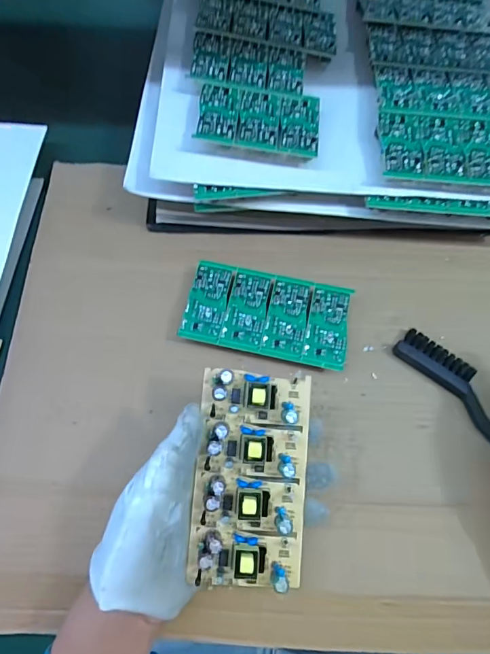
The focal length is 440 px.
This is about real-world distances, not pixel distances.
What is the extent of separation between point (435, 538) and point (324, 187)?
0.28 m

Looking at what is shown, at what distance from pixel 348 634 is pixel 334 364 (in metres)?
0.19

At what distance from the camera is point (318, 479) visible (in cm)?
28.9

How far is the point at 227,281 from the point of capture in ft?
1.25

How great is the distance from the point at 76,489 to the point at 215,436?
13.0 centimetres

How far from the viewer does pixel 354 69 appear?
43.1 cm

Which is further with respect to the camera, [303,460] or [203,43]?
[203,43]

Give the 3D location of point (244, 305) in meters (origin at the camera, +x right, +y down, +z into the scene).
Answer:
(0.000, -0.018, 0.374)

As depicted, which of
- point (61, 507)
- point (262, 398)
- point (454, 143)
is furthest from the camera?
point (454, 143)

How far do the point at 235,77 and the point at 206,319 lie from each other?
0.696ft

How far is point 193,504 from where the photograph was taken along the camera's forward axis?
28.8 cm

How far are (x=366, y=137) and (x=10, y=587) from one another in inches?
17.75

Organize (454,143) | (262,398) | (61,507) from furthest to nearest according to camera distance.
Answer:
(454,143)
(61,507)
(262,398)

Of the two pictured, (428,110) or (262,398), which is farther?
(428,110)

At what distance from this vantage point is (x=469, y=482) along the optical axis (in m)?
0.33

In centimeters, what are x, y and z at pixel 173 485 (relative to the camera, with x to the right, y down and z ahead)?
(-4.2, 9.3, 26.1)

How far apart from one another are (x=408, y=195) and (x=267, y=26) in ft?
0.70

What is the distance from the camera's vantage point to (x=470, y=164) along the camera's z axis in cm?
36.2

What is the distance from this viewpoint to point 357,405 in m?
0.36

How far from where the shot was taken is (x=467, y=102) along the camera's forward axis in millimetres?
387

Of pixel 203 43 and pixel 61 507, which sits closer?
pixel 61 507

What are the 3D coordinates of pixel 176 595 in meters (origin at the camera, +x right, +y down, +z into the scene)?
(-0.042, 0.165, 0.272)

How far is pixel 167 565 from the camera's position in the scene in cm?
26.1
